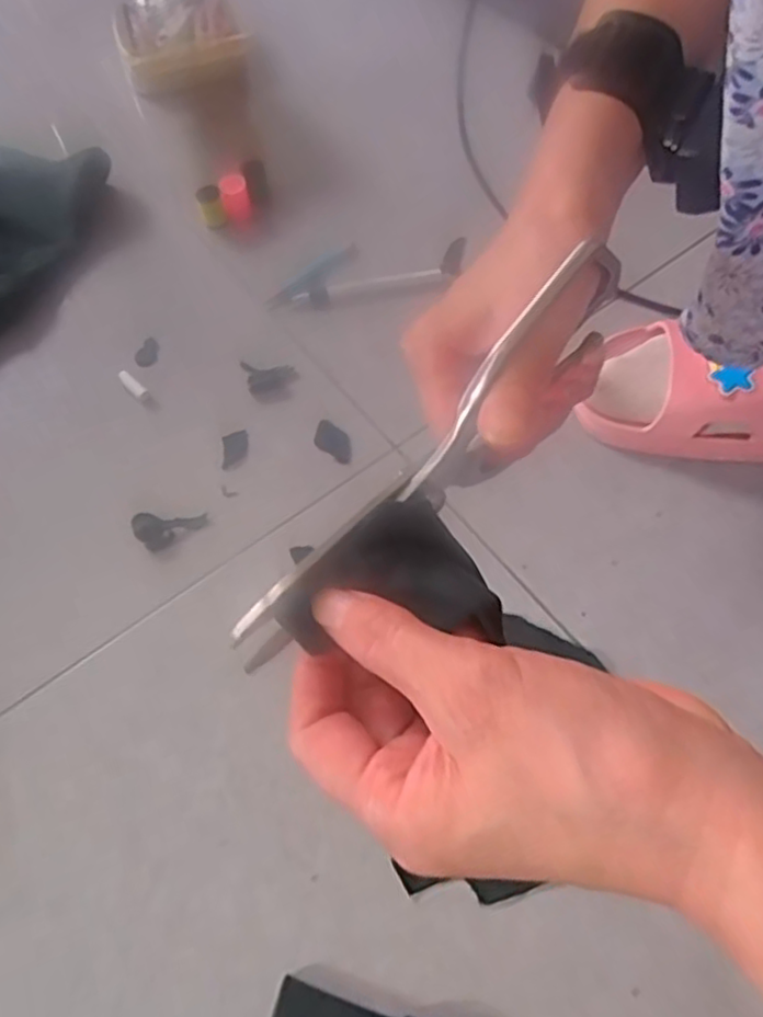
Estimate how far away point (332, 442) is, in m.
0.49
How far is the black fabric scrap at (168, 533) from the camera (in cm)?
46.3
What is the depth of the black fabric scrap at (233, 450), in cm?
49.5
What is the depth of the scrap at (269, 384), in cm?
52.4
